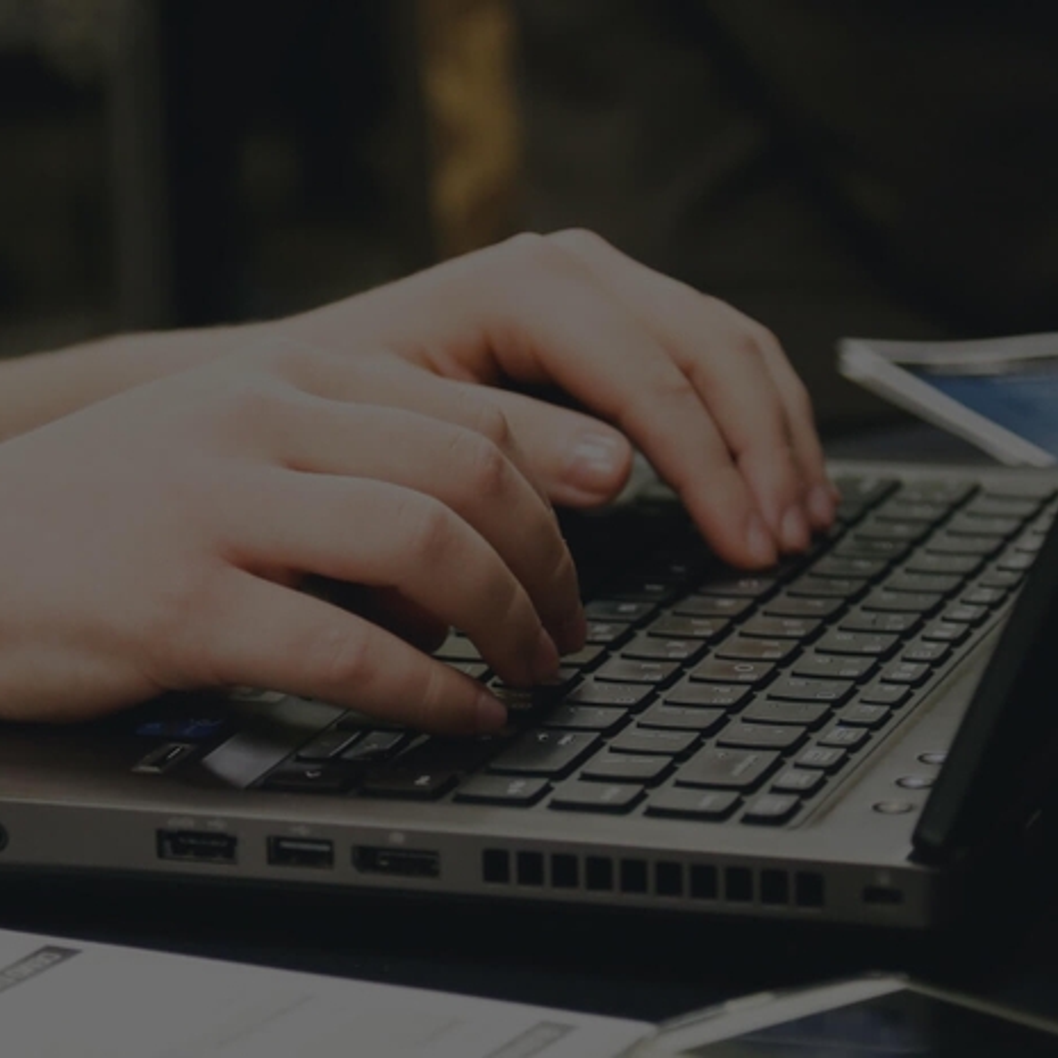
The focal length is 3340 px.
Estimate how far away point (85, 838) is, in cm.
72.6
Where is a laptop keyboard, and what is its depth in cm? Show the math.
Location: (720, 665)
Edges: (262, 786), (1045, 533)
Size in the image = √((1045 - 262)² + (786 - 533)²) = 823 px
True size ≈ 20.1 cm
Depth = focal length · true size / size in the image = 3340 · 20.1 / 823 = 81.6 cm
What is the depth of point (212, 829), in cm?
71.8
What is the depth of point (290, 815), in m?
0.711
